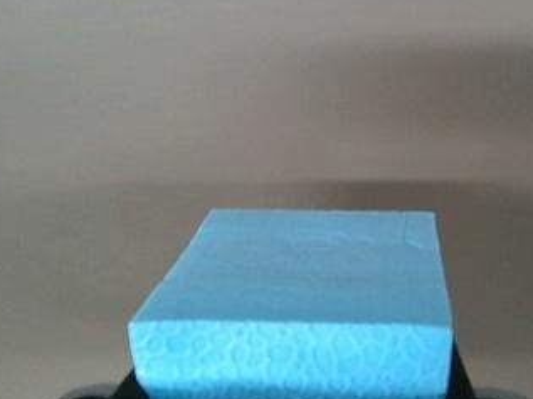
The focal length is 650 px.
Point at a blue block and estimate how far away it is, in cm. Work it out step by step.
Position in the image: (293, 339)
Edges: (135, 363), (449, 363)
Size in pixels = 449 - 135 = 314 px
Real size ≈ 5.8 cm
Depth = focal length · real size / size in pixels = 650 · 5.8 / 314 = 12.0 cm
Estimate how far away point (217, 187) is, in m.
0.237
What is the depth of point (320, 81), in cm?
22.7
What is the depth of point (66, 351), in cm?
25.5
